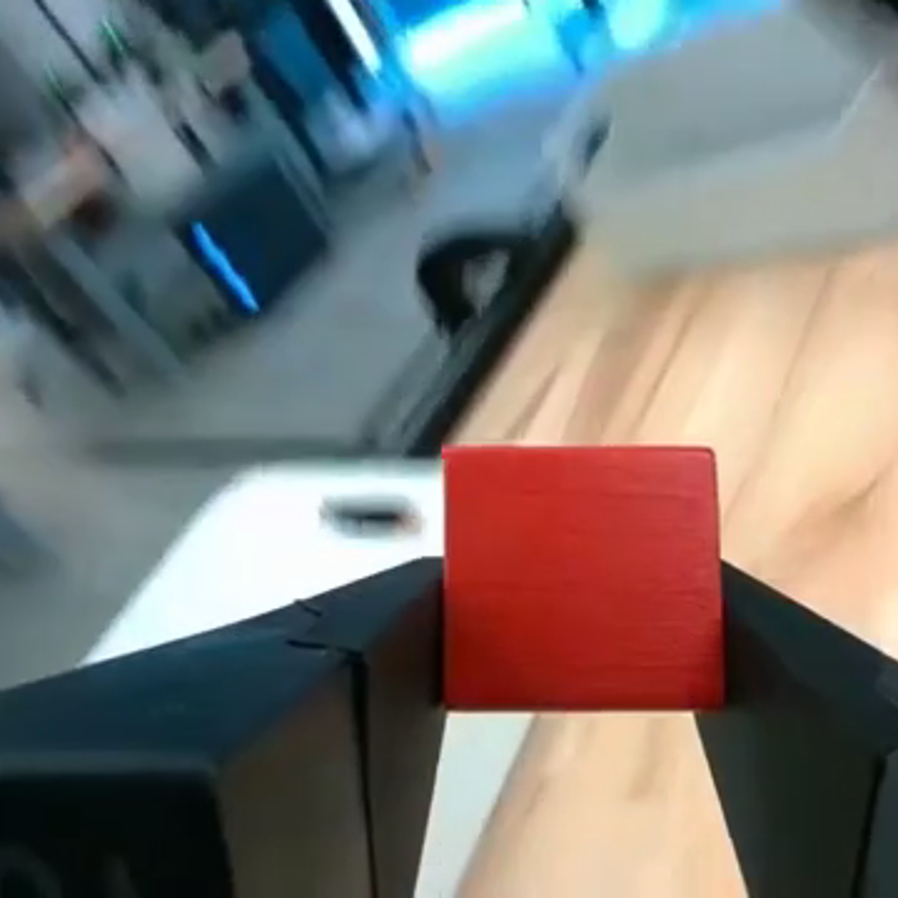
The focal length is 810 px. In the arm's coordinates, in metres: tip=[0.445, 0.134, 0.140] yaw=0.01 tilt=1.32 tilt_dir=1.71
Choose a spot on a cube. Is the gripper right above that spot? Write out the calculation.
Cube: pixel (582, 579)
Where the gripper would land: (564, 599)
Offset right in the picture ≈ 0.007 m
Offset up in the picture ≈ -0.012 m (as if seen from straight overhead; perspective puts the point's pixel above the landing spot)
Picture right, in the arm's axes = (cos(yaw), sin(yaw)) = (cos(0.01), sin(0.01)) = (1.000, 0.010)
Picture up, in the arm's axes = (-sin(yaw), cos(yaw)) = (-0.010, 1.000)
Move = offset right × picture right + offset up × picture up = 0.007 × (1.000, 0.010) + (-0.012) × (-0.010, 1.000) = (0.007, -0.012) m
New position = tip + move = (0.445, 0.134) + (0.007, -0.012) = (0.452, 0.122) m
Length of the move = √(0.007² + (-0.012)²) = 0.014 m
Lined up (within 0.02 m)? 0.014 < 0.02, so yes
